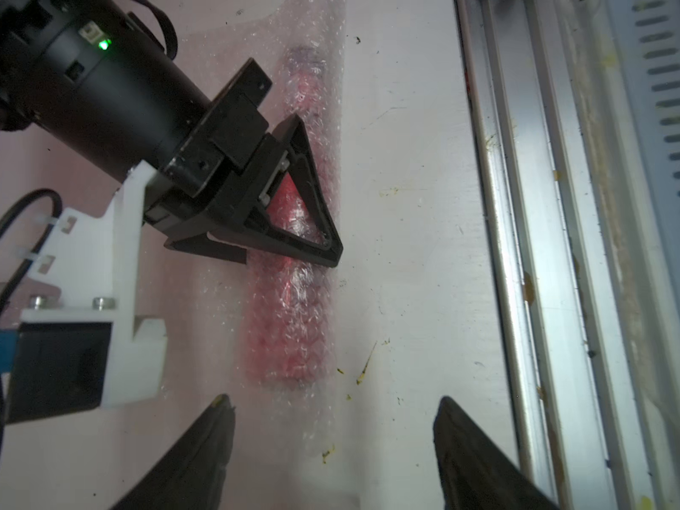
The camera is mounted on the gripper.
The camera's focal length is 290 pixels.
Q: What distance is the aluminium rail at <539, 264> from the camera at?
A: approx. 0.188 m
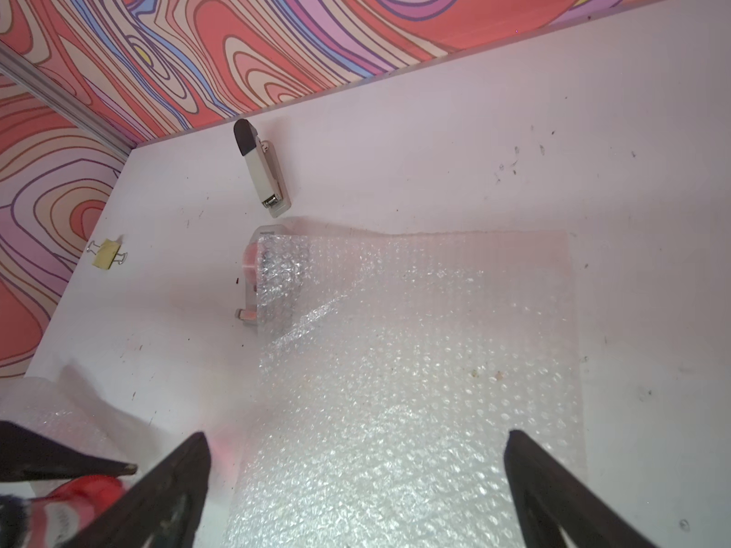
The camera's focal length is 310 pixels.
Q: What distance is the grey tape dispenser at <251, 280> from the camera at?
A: approx. 0.350 m
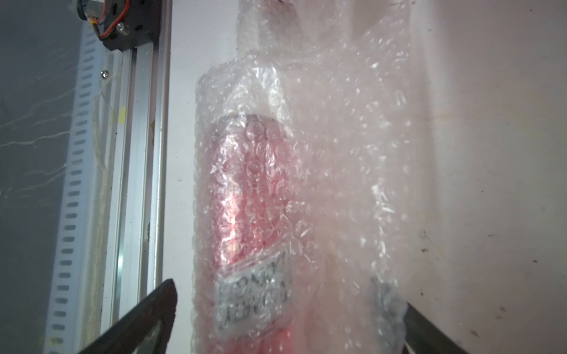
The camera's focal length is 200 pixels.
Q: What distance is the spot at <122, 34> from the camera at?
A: approx. 0.216 m
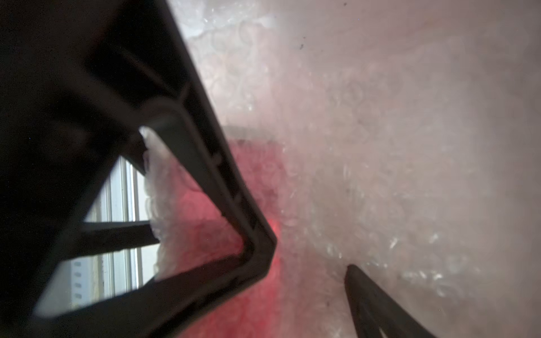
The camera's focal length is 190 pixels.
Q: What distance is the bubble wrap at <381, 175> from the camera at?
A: approx. 0.096 m
